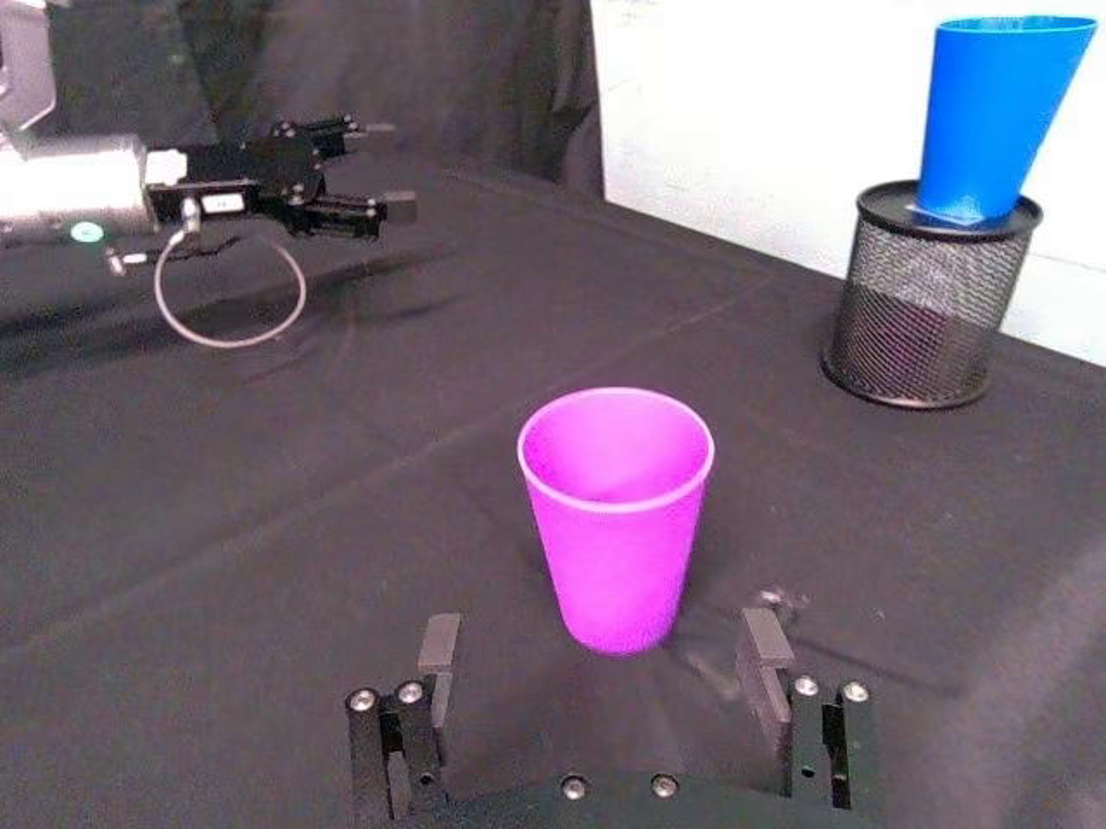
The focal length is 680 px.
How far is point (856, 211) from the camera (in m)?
0.759
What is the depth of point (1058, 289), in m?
0.619
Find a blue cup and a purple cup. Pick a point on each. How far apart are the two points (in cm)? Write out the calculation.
Blue cup: at (1004, 69), depth ~ 28.9 cm
Purple cup: at (616, 461), depth ~ 25.9 cm
Difference in the image plane ~ 23.7 cm
Depth difference = 28.9 - 25.9 = 3.0 cm
Distance = sqrt(difference in the image plane**2 + depth difference**2) = sqrt(23.7**2 + 3.0**2) = 23.9 cm
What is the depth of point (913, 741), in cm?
21.5
